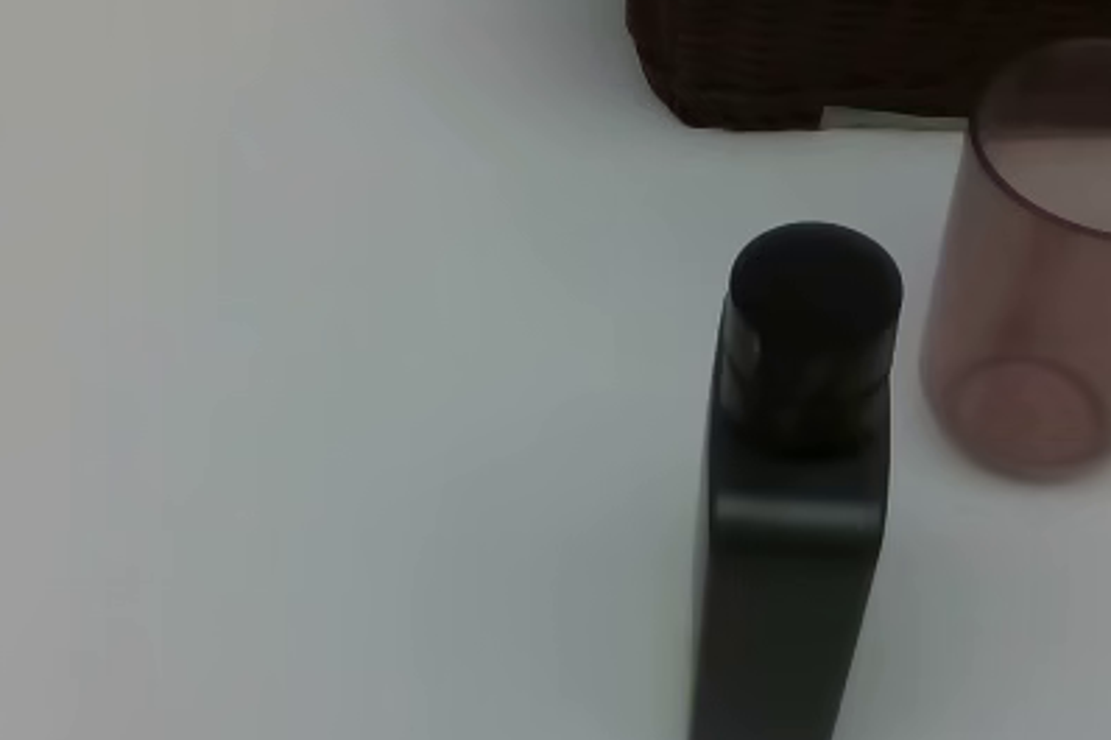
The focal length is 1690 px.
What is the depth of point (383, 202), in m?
0.490
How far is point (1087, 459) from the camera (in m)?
0.426
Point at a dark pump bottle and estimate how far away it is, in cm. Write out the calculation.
Position in the image: (796, 409)
Edge pixels: (704, 488), (885, 502)
Apparent size = √((885 - 704)² + (502 - 488)²) = 182 px
Physical size ≈ 3.4 cm
Depth = focal length · physical size / apparent size = 1690 · 3.4 / 182 = 31.6 cm
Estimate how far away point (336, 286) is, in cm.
47.1
